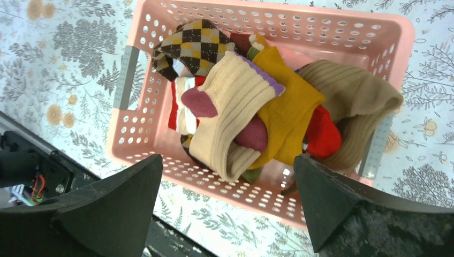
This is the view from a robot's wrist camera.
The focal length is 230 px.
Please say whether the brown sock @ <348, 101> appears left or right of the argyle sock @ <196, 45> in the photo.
right
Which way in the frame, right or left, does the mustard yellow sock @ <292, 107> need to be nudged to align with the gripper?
left
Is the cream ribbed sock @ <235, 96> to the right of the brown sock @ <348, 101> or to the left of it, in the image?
left
